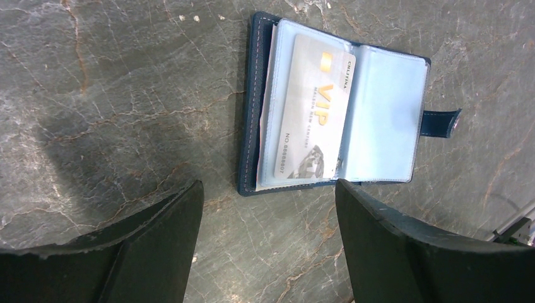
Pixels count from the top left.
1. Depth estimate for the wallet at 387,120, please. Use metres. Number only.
0.208
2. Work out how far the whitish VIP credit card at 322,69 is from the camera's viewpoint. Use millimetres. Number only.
169
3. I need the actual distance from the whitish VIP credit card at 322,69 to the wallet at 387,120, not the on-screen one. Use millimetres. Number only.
74
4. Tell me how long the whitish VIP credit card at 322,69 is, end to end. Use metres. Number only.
0.086
